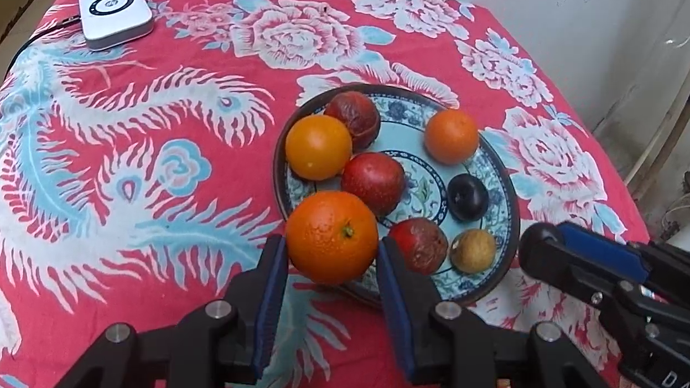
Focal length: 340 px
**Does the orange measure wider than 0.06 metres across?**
No

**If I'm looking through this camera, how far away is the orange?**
Roughly 0.108 metres from the viewpoint.

